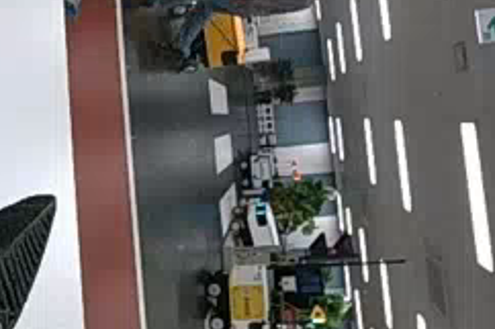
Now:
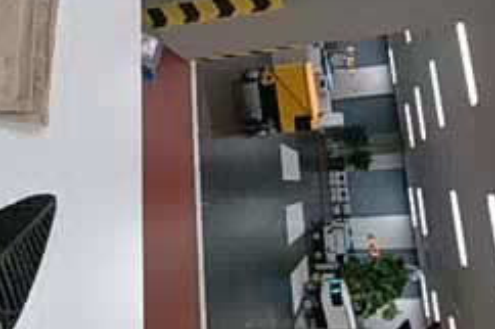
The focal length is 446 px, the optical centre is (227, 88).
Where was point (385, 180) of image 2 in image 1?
[308, 112]
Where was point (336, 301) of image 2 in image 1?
[261, 221]
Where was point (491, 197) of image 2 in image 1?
[398, 122]
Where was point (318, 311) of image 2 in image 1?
[244, 231]
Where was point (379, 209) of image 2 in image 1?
[302, 138]
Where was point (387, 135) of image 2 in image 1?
[311, 69]
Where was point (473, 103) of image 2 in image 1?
[386, 38]
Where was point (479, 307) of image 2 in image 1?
[383, 218]
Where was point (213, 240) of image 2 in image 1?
[144, 171]
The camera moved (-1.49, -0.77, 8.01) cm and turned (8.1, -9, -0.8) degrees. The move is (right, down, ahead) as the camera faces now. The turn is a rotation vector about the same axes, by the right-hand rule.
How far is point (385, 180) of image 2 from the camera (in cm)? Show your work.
Same point in image 1: (308, 112)
Lens distortion: small
Corrected for the turn = (308, 112) rotated by (-8.1, 9, 0.8) degrees = (385, 180)
Parallax in x = 385 - 385 = 0 px, too small to triangulate
Depth by eye ≈ 1406.7 cm
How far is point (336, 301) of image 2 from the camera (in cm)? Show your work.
Same point in image 1: (261, 221)
Lens distortion: small
Corrected for the turn = (261, 221) rotated by (-8.1, 9, 0.8) degrees = (335, 299)
Parallax in y = 299 - 301 = -2 px, too small to triangulate
Depth by eye ≈ 670.1 cm
